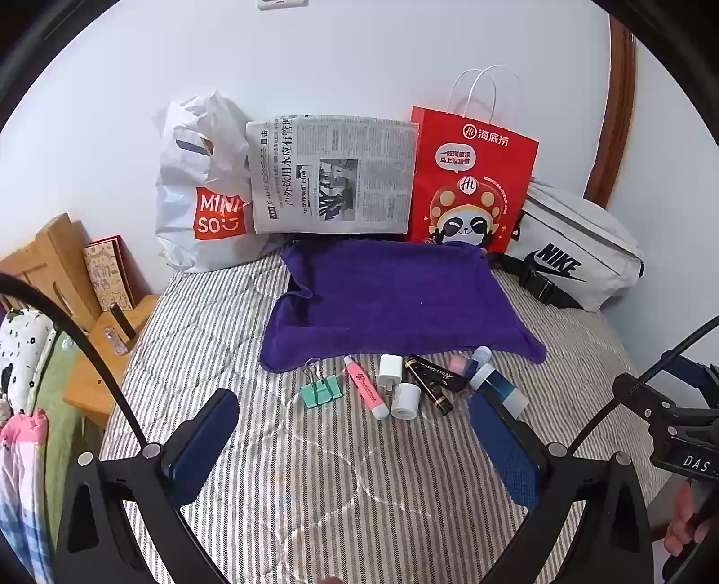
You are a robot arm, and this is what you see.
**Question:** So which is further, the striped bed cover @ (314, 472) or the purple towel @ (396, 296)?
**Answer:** The purple towel, it's more distant.

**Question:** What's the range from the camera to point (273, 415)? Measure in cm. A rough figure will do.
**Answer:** Approximately 28 cm.

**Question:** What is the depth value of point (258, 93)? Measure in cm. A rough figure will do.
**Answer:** Approximately 36 cm.

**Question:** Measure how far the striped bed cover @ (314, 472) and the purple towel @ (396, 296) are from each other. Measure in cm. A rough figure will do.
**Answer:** I get 27 cm.

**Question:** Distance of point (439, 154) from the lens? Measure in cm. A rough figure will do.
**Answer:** Approximately 38 cm.

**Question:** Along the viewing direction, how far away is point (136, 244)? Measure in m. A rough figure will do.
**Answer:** Somewhere near 0.54 m.

